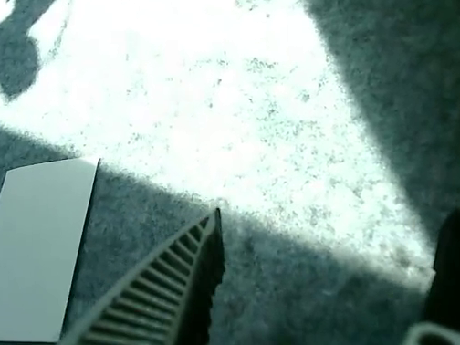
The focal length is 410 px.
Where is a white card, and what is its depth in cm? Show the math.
Position in the image: (33, 249)
Edges: (9, 341), (49, 162)
Apparent size = √((49 − 9)² + (341 − 162)²) = 183 px
Physical size ≈ 9.0 cm
Distance from the camera = focal length × physical size ÷ apparent size = 410 × 9.0 ÷ 183 = 20.2 cm
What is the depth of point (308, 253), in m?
0.152
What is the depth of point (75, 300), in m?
0.180
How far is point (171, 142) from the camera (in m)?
0.201
